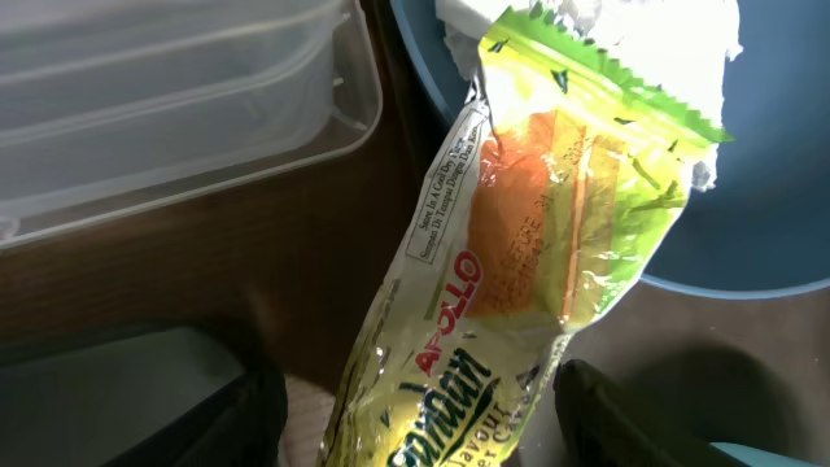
[request] Determine the displacement, expressed in the gripper frame, that brings the fingertips to the yellow-green snack wrapper @ (554, 192).
[reply] 2.8 cm to the right, 4.3 cm up and 0.9 cm forward
[request] Would moving the gripper 3 cm in its pointing direction leave it still before the dark blue bowl @ (745, 248)? Yes or no?
[reply] yes
[request] how far should the hand go to the side and up or down to be in front of the dark blue bowl @ (745, 248)
[reply] 10.2 cm to the right and 1.1 cm up
